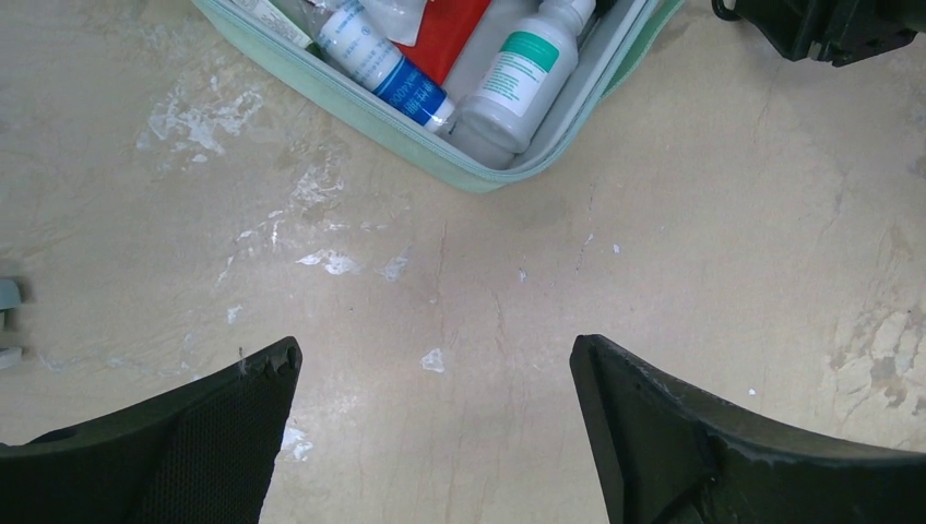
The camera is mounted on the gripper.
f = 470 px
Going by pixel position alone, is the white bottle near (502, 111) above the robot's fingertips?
yes
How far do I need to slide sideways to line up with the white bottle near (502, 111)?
right 2.6 cm
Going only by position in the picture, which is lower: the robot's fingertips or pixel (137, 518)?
pixel (137, 518)
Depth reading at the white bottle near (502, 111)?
25.9 cm
